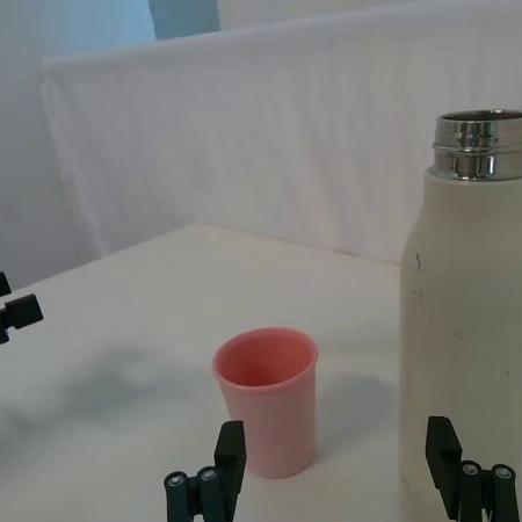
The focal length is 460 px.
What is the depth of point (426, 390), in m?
0.225
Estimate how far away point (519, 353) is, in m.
0.201
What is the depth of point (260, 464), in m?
0.300
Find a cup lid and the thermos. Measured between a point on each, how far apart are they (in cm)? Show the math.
Cup lid: pixel (267, 396), depth ≈ 26.5 cm
Thermos: pixel (475, 336), depth ≈ 19.8 cm
Difference in the image plane ≈ 10.6 cm
Depth difference = 26.5 − 19.8 = 6.7 cm
Total distance = √(difference in the image plane² + depth difference²) = √(10.6² + 6.7²) = 12.5 cm
